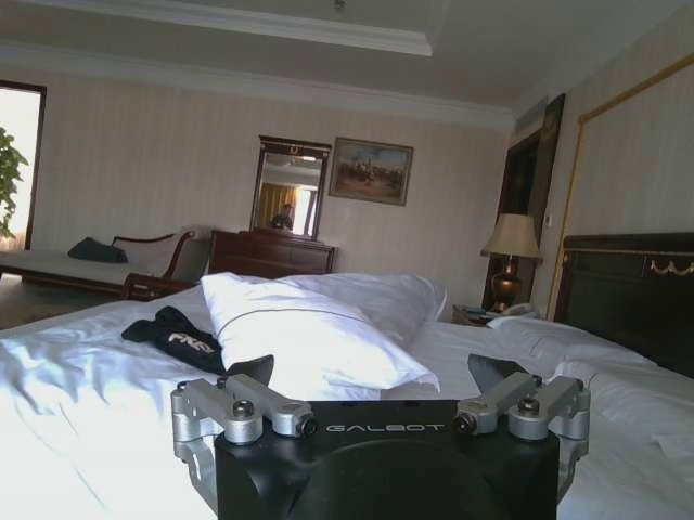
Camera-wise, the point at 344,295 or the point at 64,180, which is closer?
the point at 344,295
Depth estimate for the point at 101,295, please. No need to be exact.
4.2 metres
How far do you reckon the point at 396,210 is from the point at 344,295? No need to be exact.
2.9 metres
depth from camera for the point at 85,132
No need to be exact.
4.3 metres
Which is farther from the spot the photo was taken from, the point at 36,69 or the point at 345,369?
the point at 36,69
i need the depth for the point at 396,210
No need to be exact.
4.2 metres
